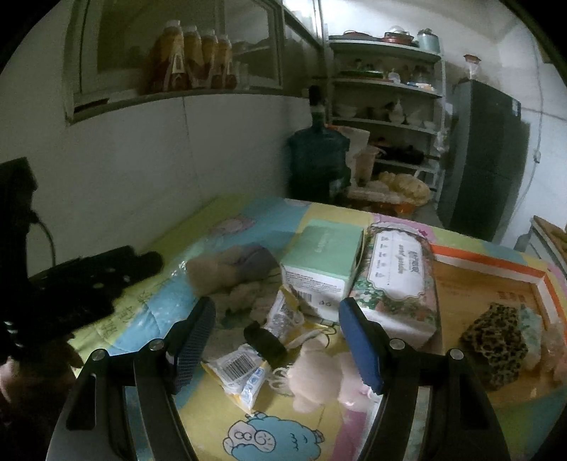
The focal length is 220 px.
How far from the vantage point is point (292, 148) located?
3.032 feet

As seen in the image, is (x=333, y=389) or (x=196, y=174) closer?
(x=333, y=389)

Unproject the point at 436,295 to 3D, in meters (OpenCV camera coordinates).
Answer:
(0.150, 0.052, 0.165)

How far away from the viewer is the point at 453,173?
139.4 cm

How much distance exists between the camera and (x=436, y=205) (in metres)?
1.79

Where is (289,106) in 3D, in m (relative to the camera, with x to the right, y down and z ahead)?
(0.046, -0.622, 0.868)

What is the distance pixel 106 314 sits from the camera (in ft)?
0.29

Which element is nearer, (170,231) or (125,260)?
(125,260)

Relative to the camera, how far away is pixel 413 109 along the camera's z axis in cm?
142.6

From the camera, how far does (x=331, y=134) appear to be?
33.40 inches

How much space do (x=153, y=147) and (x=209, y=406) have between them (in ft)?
1.34

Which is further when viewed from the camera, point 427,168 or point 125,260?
point 427,168

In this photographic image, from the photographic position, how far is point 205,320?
9.9 centimetres

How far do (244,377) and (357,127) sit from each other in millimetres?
2077

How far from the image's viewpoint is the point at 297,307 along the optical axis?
20.2 centimetres

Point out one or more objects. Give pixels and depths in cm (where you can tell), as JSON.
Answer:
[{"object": "orange-rimmed cardboard tray", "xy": [489, 262]}, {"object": "pink plush", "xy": [319, 376], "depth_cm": 13.2}]

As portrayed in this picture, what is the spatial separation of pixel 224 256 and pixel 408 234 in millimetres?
216

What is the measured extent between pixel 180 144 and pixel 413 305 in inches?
18.64
